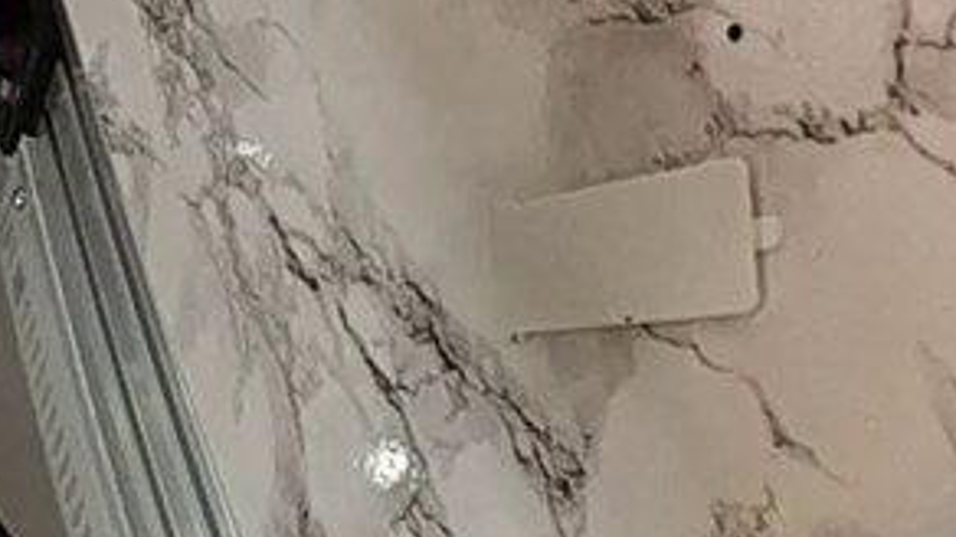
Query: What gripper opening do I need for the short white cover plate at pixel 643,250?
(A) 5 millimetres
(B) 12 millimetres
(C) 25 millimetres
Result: C
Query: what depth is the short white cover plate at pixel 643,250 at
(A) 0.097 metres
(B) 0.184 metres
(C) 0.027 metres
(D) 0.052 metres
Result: B
